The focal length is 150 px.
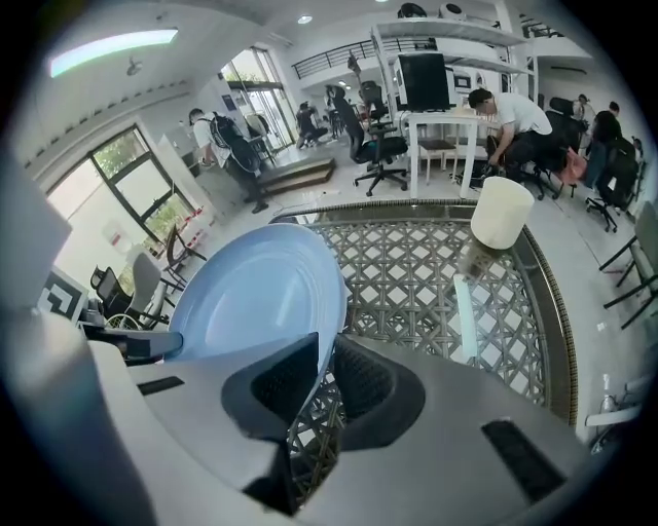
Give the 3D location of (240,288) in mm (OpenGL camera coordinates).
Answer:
(-120, -38, -191)

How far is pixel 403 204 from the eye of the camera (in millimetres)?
314

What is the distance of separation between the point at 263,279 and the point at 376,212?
0.271 metres

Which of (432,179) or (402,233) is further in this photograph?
(432,179)

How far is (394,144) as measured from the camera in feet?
3.916

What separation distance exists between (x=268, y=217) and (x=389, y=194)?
1554 millimetres

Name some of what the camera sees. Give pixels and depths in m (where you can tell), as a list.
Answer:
- cup (501, 211)
- table (412, 289): 0.209 m

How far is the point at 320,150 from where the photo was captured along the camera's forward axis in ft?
9.226

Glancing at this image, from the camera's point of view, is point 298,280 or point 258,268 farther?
point 258,268

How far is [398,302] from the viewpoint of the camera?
0.204 metres

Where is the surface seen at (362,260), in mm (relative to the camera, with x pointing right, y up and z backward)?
(58, 0, -269)

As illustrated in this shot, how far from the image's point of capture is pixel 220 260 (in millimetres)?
197

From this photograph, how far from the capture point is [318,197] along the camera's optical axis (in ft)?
6.221

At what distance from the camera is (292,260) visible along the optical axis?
0.584ft

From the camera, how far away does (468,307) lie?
163 mm

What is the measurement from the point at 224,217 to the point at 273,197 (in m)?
0.970

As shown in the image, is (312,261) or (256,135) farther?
(256,135)

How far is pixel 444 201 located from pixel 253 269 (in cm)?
38.8
